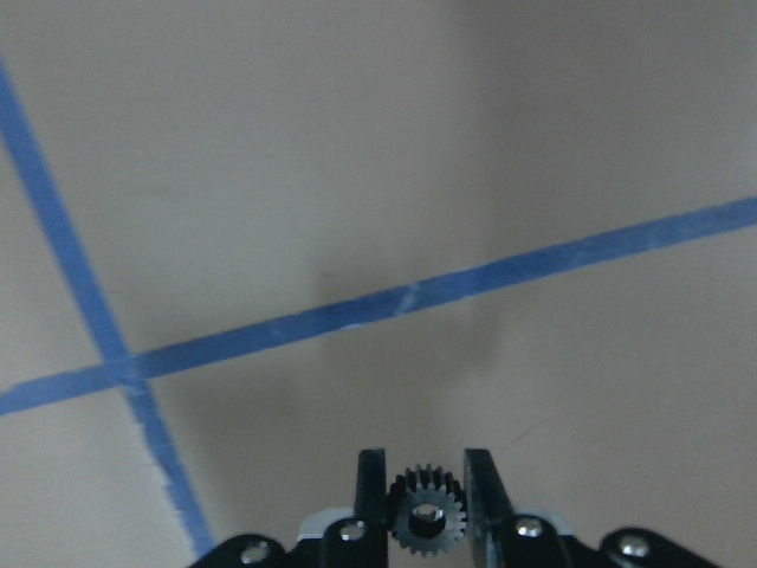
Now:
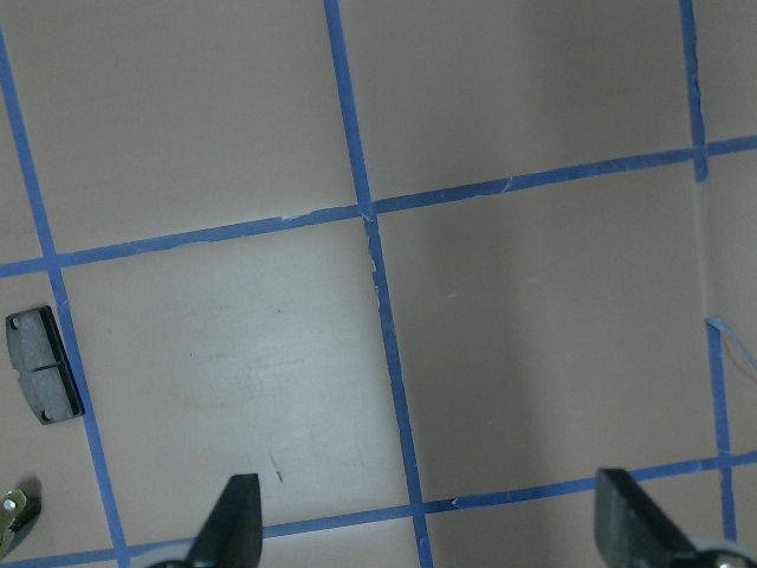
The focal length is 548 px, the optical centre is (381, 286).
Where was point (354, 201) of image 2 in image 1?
[96, 361]
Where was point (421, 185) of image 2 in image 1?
[228, 315]
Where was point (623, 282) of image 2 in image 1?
[645, 455]
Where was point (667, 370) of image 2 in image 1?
out of view
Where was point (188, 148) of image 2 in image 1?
out of view
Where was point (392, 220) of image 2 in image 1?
[179, 389]
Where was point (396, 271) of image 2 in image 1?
[206, 480]
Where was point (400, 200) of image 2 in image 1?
[189, 349]
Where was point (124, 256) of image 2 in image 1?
out of view
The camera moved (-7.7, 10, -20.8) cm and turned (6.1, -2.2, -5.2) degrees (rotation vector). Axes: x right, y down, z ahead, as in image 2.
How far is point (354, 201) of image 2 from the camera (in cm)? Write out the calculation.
In image 1: (96, 361)
Lens distortion: small
With the camera's turn undone = (96, 361) rotated by (-6.1, 2.2, 5.2) degrees = (109, 394)
Shift in x = 109 - 354 = -245 px
Pixels from centre = 109 - 381 = -272 px
Depth = (focal length · move right - pixels from centre · move ahead) / shift = (548 · (-7.7) - (-272) · (-20.8)) / (-245) = (-4219.6 - 5657.6) / (-245) = -9877.2 / (-245) = 40.3 cm
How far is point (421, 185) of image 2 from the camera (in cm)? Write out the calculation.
In image 1: (228, 315)
Lens distortion: small
With the camera's turn undone = (228, 315) rotated by (-6.1, 2.2, 5.2) degrees = (244, 360)
Shift in x = 244 - 421 = -177 px
Pixels from centre = 244 - 381 = -137 px
Depth = (focal length · move right - pixels from centre · move ahead) / shift = (548 · (-7.7) - (-137) · (-20.8)) / (-177) = (-4219.6 - 2849.6) / (-177) = -7069.2 / (-177) = 39.9 cm
